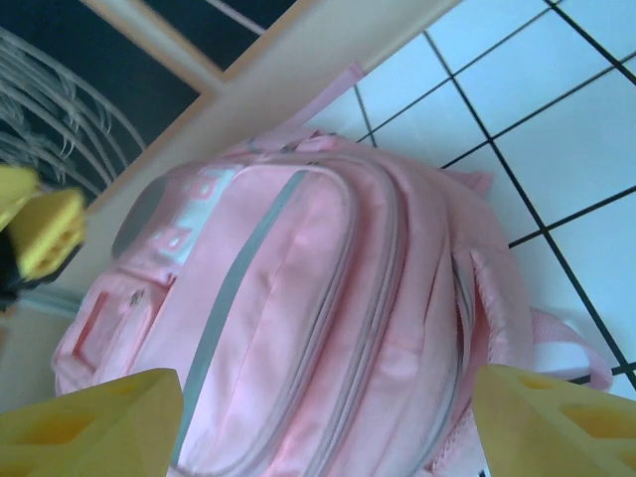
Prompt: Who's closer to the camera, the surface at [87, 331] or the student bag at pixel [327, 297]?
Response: the student bag at pixel [327, 297]

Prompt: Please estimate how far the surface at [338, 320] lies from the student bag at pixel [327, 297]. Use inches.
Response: approximately 0.6 inches

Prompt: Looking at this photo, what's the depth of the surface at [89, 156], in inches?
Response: approximately 22.5 inches

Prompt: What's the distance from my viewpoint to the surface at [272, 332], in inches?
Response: approximately 9.1 inches

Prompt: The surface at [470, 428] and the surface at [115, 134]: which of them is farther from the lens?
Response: the surface at [115, 134]

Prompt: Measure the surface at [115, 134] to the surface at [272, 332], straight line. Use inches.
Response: approximately 18.0 inches

